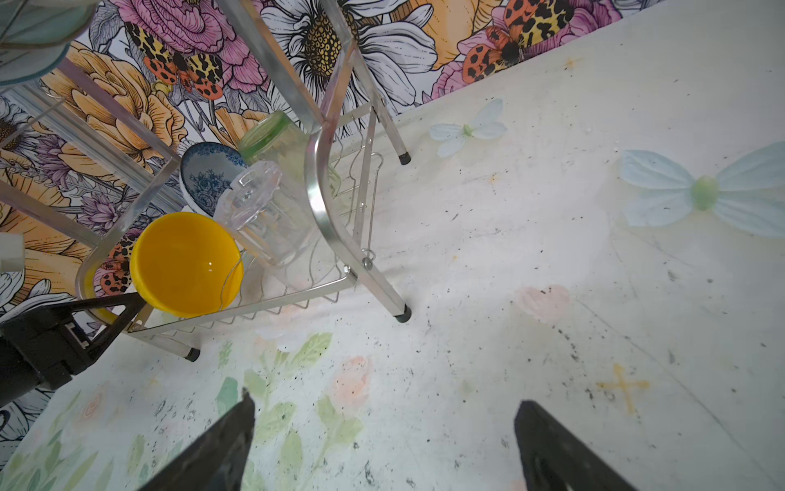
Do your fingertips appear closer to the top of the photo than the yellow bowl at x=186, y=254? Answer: No.
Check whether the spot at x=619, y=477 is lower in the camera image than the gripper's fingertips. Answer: Yes.
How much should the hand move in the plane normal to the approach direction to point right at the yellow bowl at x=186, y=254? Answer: Move 9.4 inches left and 2.3 inches down.
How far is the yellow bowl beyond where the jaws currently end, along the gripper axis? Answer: 9.6 inches from the fingertips.
